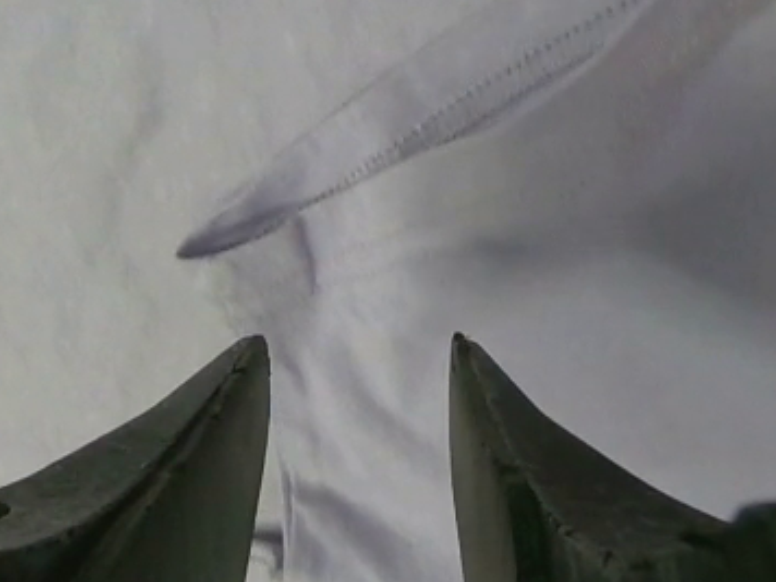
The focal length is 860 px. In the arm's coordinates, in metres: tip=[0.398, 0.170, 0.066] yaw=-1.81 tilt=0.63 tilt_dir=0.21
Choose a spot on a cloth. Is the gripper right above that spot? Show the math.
Cloth: at (748, 236)
Going straight down, the gripper lands at: (432, 270)
Offset right in the picture ≈ 0.066 m
Offset up in the picture ≈ 0.014 m
Picture right, in the arm's axes = (cos(yaw), sin(yaw)) = (cos(-1.81), sin(-1.81)) = (-0.237, -0.972)
Picture up, in the arm's axes = (-sin(yaw), cos(yaw)) = (0.972, -0.237)
Move = offset right × picture right + offset up × picture up = 0.066 × (-0.237, -0.972) + 0.014 × (0.972, -0.237) = (-0.002, -0.067) m
Target = tip + move = (0.398, 0.170) + (-0.002, -0.067) = (0.396, 0.103) m
Length of the move = √((-0.002)² + (-0.067)²) = 0.067 m
Lined up (within 0.02 m)? 0.067 ≥ 0.02, so no
